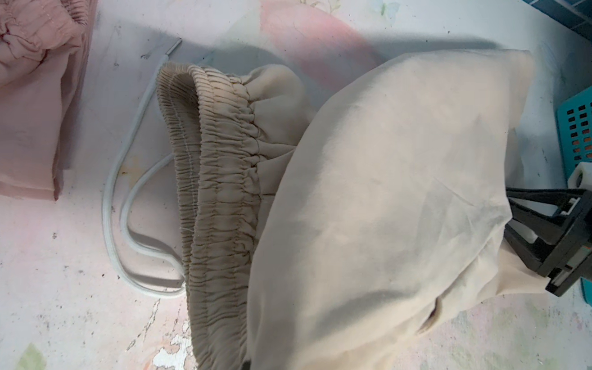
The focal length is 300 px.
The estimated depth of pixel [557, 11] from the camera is 0.579 m.
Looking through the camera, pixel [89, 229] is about 0.190 m away.
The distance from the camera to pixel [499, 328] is 0.392 m.
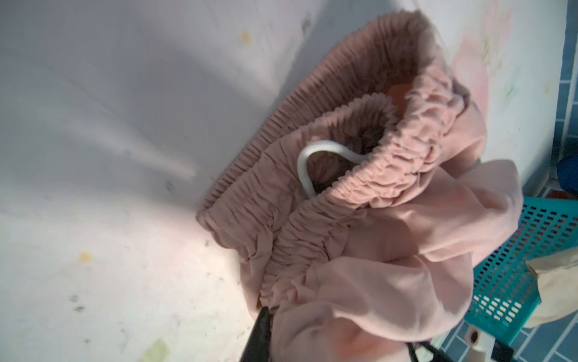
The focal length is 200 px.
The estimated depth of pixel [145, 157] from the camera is 0.089 m.
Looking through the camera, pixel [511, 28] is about 0.203 m away.
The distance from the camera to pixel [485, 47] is 0.193 m.
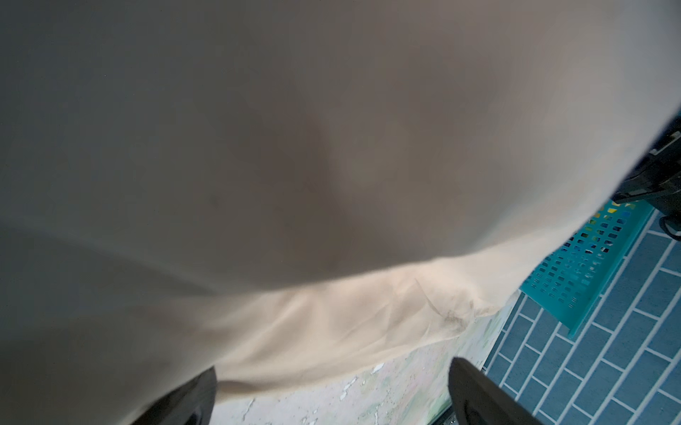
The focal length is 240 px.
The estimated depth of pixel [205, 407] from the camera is 0.082 m.
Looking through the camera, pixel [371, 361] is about 0.202 m away.
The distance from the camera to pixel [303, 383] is 0.148 m.
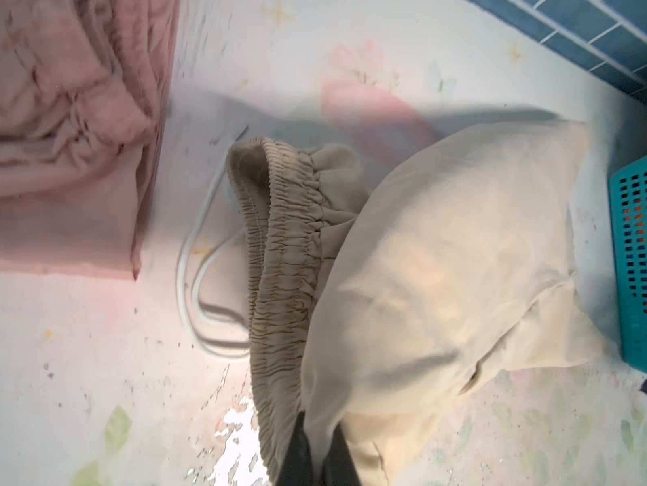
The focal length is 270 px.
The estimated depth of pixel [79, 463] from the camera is 0.170 m.
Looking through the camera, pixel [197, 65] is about 0.231 m away.
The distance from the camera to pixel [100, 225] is 0.175 m.
